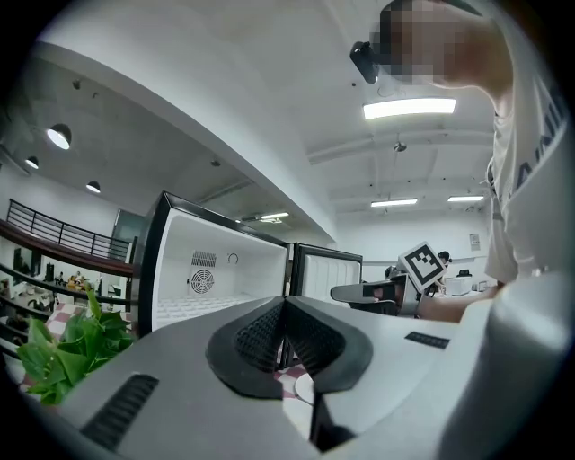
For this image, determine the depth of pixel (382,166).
~2.61 metres
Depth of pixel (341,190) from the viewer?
~3.75 metres
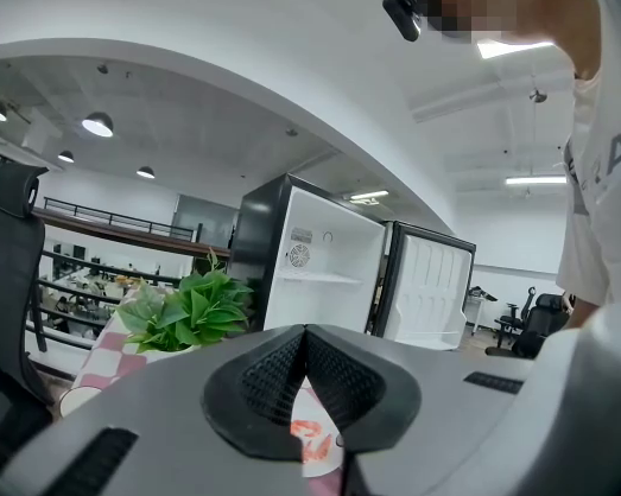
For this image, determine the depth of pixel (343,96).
~1.40 metres
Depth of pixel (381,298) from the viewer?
~0.56 metres
